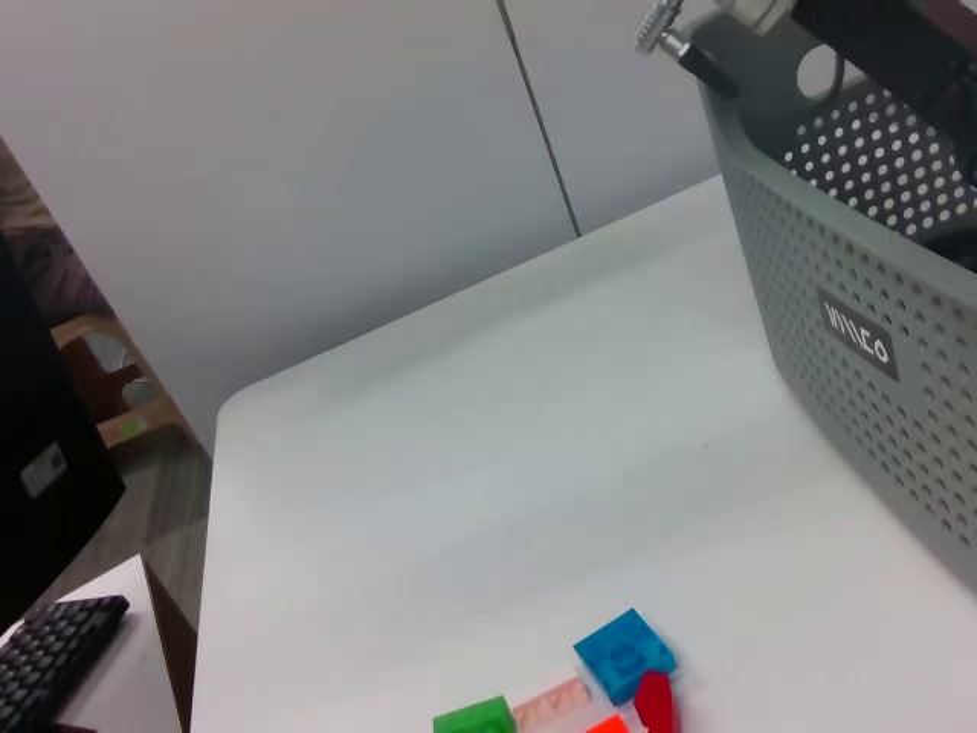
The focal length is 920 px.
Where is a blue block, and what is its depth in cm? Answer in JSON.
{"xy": [622, 649], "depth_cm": 38.8}
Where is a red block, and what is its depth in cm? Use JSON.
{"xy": [657, 706], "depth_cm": 35.5}
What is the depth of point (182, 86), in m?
0.720
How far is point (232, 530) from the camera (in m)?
0.597
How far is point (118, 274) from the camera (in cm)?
78.5
